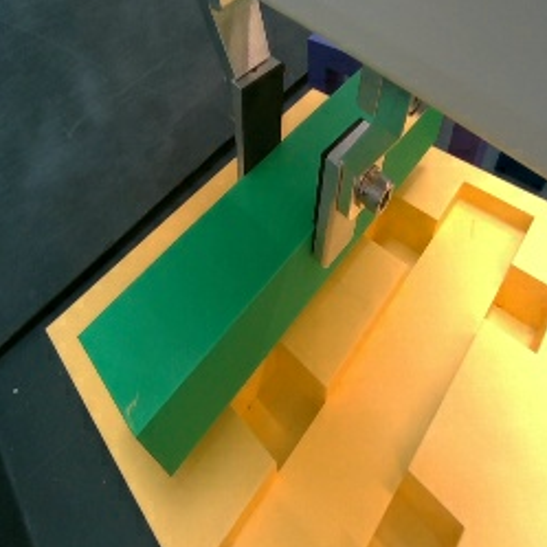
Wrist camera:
- Who is nearer to the camera, the spot at x=352, y=356 or the spot at x=398, y=473?
= spot at x=398, y=473
- Who is nearer to the camera, the spot at x=282, y=493 or the spot at x=102, y=444?
= spot at x=282, y=493
- Who is nearer to the camera, the spot at x=255, y=218 or the spot at x=526, y=229?
= spot at x=255, y=218
